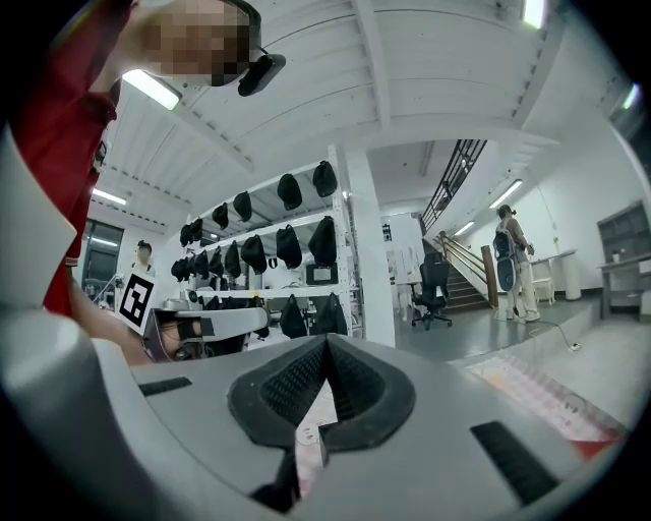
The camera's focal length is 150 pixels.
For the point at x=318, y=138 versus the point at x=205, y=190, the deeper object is the point at x=205, y=190.
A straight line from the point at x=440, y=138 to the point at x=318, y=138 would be 1.5 metres long.
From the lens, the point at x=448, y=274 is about 2.0 metres away.
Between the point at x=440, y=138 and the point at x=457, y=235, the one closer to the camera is the point at x=440, y=138.
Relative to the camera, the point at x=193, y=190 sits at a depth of 2.3 metres.
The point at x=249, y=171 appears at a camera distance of 2.0 metres.
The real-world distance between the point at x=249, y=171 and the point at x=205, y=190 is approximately 1.2 metres.
